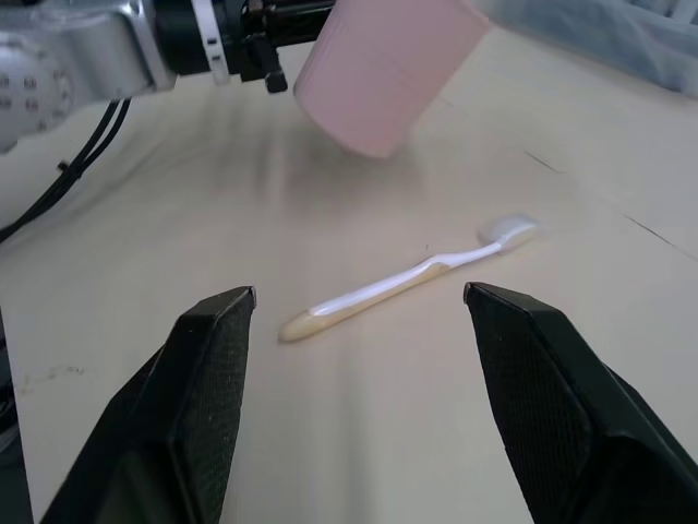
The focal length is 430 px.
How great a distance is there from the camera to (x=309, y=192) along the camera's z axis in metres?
0.328

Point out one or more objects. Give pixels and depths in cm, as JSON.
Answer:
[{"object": "toothbrush", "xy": [404, 283], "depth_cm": 25.7}]

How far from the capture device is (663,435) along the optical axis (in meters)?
0.057

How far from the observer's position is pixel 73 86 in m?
0.245

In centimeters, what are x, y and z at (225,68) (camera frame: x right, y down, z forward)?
(-7.4, -12.1, 26.7)

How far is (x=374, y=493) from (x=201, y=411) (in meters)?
0.158

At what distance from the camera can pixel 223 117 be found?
0.394 meters

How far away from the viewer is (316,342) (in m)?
0.249

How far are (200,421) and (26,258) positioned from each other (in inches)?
11.69

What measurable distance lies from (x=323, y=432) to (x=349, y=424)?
1.4cm

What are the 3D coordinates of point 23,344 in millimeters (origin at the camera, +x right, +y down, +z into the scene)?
(-188, 49, 250)

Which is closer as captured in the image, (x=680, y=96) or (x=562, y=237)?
(x=562, y=237)

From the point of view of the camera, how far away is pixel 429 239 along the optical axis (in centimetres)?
29.2

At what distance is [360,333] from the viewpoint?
9.88 inches

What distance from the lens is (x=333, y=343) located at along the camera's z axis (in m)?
0.248

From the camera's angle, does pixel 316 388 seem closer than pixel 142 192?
Yes

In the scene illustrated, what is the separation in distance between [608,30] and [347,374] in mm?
458
